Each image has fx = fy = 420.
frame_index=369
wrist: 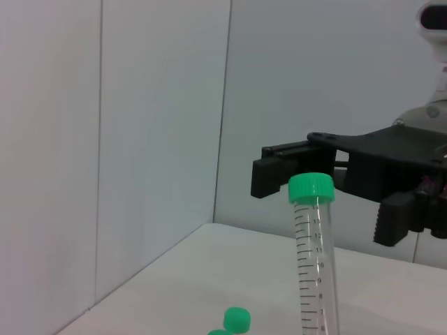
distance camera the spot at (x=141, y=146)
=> Approximately 57.5cm
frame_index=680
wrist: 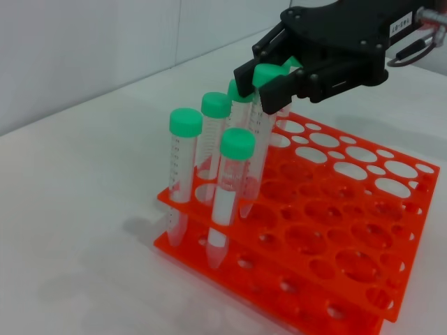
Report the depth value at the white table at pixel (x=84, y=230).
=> Approximately 33.2cm
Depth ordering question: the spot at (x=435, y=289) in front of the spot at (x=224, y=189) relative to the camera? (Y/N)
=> N
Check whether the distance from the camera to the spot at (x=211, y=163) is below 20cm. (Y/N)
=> N
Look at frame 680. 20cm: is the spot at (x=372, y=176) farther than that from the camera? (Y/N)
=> Y
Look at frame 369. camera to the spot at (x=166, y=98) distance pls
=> Approximately 61.4cm
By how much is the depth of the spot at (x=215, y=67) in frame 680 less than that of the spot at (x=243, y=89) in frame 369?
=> 15.4cm
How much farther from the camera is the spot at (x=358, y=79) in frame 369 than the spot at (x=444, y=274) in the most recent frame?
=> 38.4cm
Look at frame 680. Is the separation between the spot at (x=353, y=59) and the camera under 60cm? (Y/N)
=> Y
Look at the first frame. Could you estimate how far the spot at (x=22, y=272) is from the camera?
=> Approximately 41.4cm
